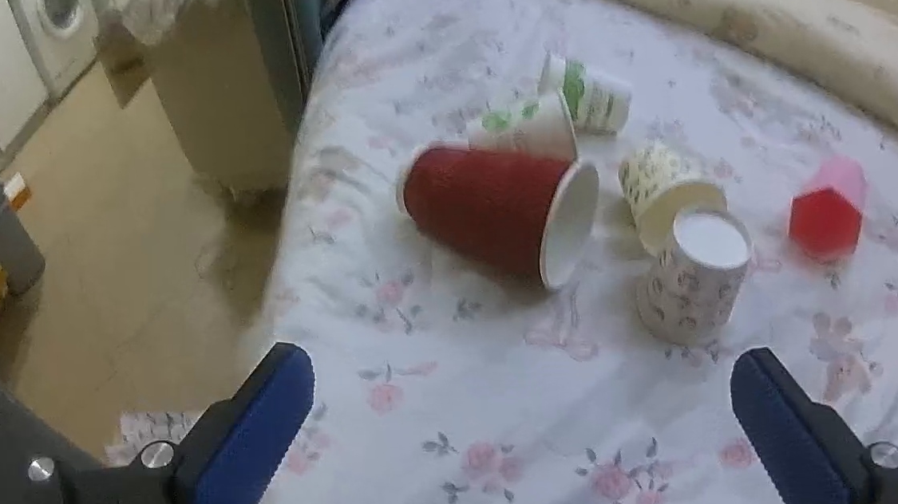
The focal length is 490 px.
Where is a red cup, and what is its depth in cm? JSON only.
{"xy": [496, 212], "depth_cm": 30.3}
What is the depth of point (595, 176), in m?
0.34
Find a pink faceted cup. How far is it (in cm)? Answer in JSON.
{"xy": [828, 209], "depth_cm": 33.2}
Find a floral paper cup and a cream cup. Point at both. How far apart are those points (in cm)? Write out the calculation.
Floral paper cup: at (693, 273), depth ≈ 27.1 cm
Cream cup: at (666, 189), depth ≈ 31.9 cm
Offset in the image plane ≈ 5.1 cm
Depth offset = 31.9 - 27.1 = 4.8 cm
Total distance = √(offset in the image plane² + depth offset²) = √(5.1² + 4.8²) = 7.0 cm
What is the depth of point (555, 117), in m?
0.37
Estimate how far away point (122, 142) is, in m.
1.28
